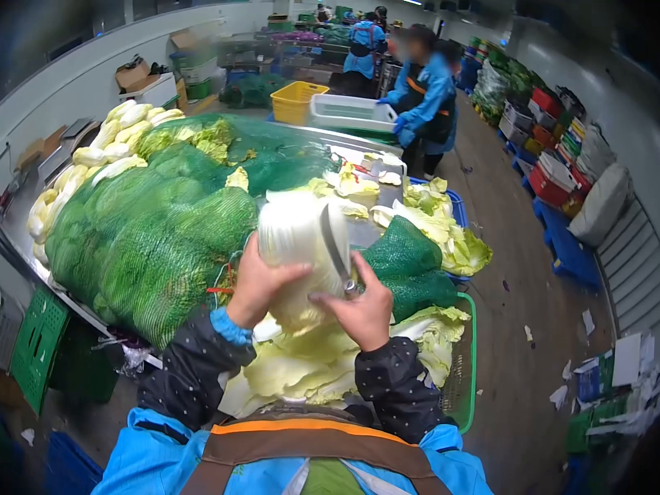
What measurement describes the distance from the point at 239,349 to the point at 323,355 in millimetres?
266

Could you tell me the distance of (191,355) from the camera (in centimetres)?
26.0

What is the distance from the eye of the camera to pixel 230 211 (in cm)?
53.6

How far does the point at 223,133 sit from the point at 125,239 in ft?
2.342

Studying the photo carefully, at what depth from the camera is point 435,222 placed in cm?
88.1

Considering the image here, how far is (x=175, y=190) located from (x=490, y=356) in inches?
77.38

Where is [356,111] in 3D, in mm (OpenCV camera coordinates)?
(207, -997, 1669)

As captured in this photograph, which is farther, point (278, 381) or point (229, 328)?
point (278, 381)

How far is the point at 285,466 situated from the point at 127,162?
2.716ft

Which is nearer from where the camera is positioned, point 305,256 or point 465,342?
point 305,256

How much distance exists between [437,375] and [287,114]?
281.7 centimetres

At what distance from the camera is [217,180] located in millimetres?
803

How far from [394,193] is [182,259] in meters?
0.785

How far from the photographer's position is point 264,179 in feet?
2.829

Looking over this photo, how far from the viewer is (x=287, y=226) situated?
0.288 meters

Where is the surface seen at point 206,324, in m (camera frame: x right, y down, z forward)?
(-0.144, 0.092, 0.265)

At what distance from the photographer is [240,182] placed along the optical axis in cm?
82.6

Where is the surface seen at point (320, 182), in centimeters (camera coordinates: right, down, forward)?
(-3.2, -23.2, 88.2)

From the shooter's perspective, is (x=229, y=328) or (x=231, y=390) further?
(x=231, y=390)

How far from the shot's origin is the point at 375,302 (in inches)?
12.16

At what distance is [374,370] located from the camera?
294 mm

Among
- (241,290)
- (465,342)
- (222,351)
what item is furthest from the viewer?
(465,342)

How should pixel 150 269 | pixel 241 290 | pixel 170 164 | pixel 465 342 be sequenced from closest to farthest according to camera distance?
1. pixel 241 290
2. pixel 150 269
3. pixel 170 164
4. pixel 465 342
